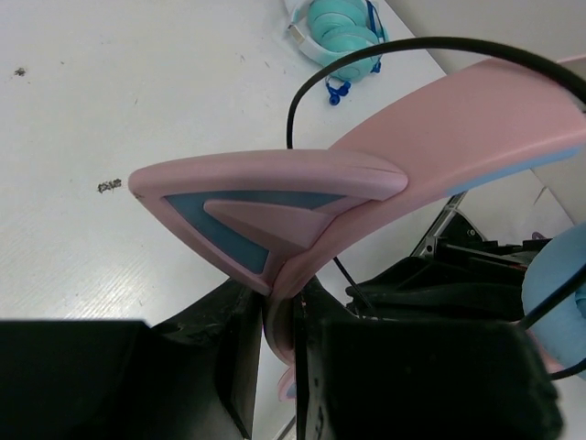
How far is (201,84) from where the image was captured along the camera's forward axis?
50.3cm

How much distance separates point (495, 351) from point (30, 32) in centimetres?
58.5

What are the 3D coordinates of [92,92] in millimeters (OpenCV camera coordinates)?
(-256, -167, 454)

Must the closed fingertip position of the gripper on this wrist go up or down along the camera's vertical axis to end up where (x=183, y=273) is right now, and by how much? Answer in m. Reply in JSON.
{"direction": "down", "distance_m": 0.048}

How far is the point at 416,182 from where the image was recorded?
6.9cm

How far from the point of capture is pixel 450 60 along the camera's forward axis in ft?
2.13

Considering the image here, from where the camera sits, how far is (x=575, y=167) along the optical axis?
0.64 metres

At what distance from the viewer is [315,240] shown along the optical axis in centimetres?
8.1

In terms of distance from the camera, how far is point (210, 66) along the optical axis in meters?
0.51

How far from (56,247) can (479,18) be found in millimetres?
693

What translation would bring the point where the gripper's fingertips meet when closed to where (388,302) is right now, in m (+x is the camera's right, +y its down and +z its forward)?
(0.077, 0.042, 0.117)

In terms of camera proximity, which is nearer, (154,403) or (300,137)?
(154,403)

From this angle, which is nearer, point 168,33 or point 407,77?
point 168,33

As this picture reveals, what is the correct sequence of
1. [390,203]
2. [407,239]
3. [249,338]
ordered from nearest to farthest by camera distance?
[390,203] → [249,338] → [407,239]

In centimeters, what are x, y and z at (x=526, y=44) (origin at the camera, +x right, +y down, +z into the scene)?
(36.0, -27.6, 55.0)

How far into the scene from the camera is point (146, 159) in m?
0.47

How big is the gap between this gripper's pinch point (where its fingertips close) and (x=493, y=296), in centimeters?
16.6

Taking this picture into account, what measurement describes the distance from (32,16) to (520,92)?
1.873ft

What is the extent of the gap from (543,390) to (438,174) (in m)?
0.04

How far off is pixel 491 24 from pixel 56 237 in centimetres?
69.4

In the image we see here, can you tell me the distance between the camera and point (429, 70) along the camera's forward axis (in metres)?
0.65

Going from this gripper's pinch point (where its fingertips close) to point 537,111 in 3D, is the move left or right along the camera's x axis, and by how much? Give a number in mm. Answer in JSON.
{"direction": "right", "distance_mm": 53}

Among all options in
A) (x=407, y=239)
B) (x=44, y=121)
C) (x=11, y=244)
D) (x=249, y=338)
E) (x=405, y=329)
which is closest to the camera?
(x=405, y=329)

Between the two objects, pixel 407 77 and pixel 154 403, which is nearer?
pixel 154 403

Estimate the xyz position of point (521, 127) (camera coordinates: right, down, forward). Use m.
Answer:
(0.043, -0.018, 0.067)

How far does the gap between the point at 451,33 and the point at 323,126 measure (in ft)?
0.96

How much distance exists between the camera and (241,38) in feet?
1.74
